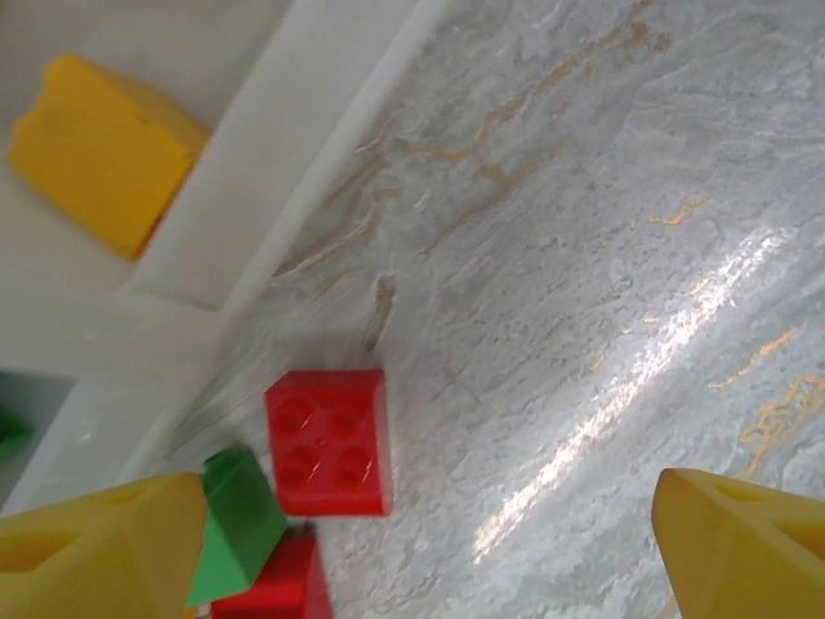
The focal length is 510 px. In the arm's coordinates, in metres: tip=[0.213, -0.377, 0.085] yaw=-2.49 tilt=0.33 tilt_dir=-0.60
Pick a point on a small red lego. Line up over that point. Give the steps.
Small red lego: pixel (328, 415)
Spot straight below the gripper: (448, 396)
Gap right in the picture ~ -0.032 m
Gap up in the picture ~ -0.001 m
Picture right, in the arm's axes = (cos(yaw), sin(yaw)) = (cos(-2.49), sin(-2.49)) = (-0.795, -0.606)
Picture up, in the arm's axes = (-sin(yaw), cos(yaw)) = (0.606, -0.795)
Move = gap right * picture right + gap up * picture up = -0.032 * (-0.795, -0.606) + (-0.001) * (0.606, -0.795) = (0.025, 0.020) m
Goal = tip + move = (0.213, -0.377) + (0.025, 0.020) = (0.238, -0.357) m
Length of the move = sqrt(0.025**2 + 0.020**2) = 0.032 m
Lined up before moving (within 0.02 m)? 0.032 >= 0.02, so no
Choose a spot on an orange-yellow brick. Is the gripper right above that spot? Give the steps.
Orange-yellow brick: pixel (105, 145)
Spot straight below the gripper: (448, 396)
Gap right in the picture ~ -0.078 m
Gap up in the picture ~ 0.069 m
Picture right, in the arm's axes = (cos(yaw), sin(yaw)) = (cos(-2.49), sin(-2.49)) = (-0.795, -0.606)
Picture up, in the arm's axes = (-sin(yaw), cos(yaw)) = (0.606, -0.795)
Move = gap right * picture right + gap up * picture up = -0.078 * (-0.795, -0.606) + 0.069 * (0.606, -0.795) = (0.104, -0.008) m
Goal = tip + move = (0.213, -0.377) + (0.104, -0.008) = (0.317, -0.385) m
Length of the move = sqrt(0.104**2 + (-0.008)**2) = 0.104 m
Lined up (within 0.02 m)? 0.104 >= 0.02, so no
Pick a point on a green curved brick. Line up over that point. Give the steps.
Green curved brick: pixel (245, 528)
Spot straight below the gripper: (448, 396)
Gap right in the picture ~ -0.059 m
Gap up in the picture ~ -0.037 m
Picture right, in the arm's axes = (cos(yaw), sin(yaw)) = (cos(-2.49), sin(-2.49)) = (-0.795, -0.606)
Picture up, in the arm's axes = (-sin(yaw), cos(yaw)) = (0.606, -0.795)
Move = gap right * picture right + gap up * picture up = -0.059 * (-0.795, -0.606) + (-0.037) * (0.606, -0.795) = (0.024, 0.065) m
Goal = tip + move = (0.213, -0.377) + (0.024, 0.065) = (0.237, -0.312) m
Length of the move = sqrt(0.024**2 + 0.065**2) = 0.069 m
Lined up before moving (within 0.02 m)? 0.069 >= 0.02, so no
